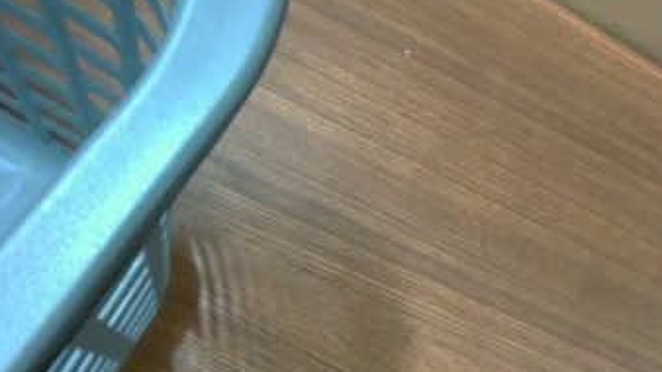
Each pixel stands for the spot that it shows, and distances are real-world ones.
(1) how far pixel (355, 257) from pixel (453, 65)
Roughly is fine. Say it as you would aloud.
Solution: Sixteen centimetres
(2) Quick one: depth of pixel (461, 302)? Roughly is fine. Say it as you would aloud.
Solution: Thirty-nine centimetres
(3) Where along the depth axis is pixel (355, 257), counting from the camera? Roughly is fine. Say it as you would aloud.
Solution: Forty centimetres
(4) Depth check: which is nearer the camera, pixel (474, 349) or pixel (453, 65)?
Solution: Pixel (474, 349)
